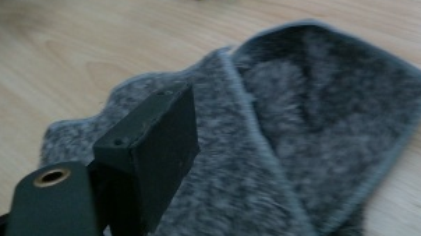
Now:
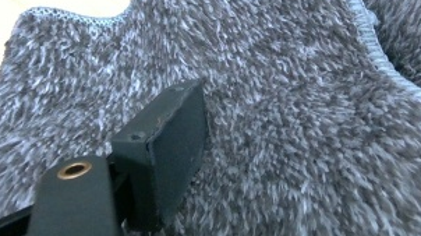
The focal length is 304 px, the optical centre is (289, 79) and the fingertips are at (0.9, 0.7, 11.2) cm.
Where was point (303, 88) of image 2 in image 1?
[209, 145]
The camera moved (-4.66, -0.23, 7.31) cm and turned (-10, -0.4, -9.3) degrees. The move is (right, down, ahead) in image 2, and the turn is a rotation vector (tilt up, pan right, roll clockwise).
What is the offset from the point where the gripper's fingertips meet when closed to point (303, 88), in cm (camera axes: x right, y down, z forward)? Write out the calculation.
Match in image 1: (209, 145)
Lens distortion: small
Without the rotation = (209, 145) rotated by (10, 0.4, 9.3) degrees = (208, 78)
Parallax in x = 208 - 303 = -95 px
Pixels from centre = 208 - 289 = -81 px
Depth = (focal length · move right - pixels from centre · move ahead) / parallax = (304 · (-4.66) - (-81) · 7.31) / (-95) = (-1416.64 - (-592.11)) / (-95) = -824.53 / (-95) = 8.7 cm
Right of the camera = (x - centre x) · depth / focal length = (303 - 289) · 8.7 / 304 = 0.4 cm
Down from the camera = (y - centre y) · depth / focal length = (88 - 79) · 8.7 / 304 = 0.3 cm
Offset = (right, down, depth) - fingertips = (0.4, 0.3, 8.7) - (0.9, 0.7, 11.2) = (-0.5, -0.4, -2.5) cm
Between the fingers? maybe
